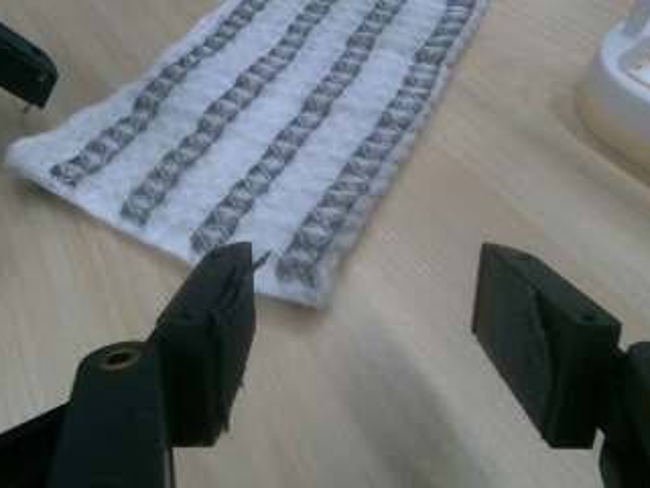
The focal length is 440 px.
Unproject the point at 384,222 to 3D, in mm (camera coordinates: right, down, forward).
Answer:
(22, -8, 164)

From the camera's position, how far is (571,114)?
191 mm

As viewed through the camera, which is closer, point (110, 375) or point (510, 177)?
point (110, 375)

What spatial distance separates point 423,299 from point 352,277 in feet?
0.082

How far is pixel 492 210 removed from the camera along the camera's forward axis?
0.544ft

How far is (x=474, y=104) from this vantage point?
0.197m

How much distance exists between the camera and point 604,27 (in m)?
0.225

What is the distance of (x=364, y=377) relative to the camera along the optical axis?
0.135m

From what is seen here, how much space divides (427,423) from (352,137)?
110 millimetres

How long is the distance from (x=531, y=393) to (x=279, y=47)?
196 millimetres

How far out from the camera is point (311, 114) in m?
0.190

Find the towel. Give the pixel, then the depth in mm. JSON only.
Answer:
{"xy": [269, 123], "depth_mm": 189}

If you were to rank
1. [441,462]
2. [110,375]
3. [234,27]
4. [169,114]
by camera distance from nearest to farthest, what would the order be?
[110,375]
[441,462]
[169,114]
[234,27]

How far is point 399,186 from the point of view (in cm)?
17.4

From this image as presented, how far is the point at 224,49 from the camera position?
21.7cm

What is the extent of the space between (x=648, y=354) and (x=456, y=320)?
3.11 inches

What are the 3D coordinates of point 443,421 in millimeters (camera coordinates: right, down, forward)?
(35, 52, 127)

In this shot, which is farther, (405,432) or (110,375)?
(405,432)
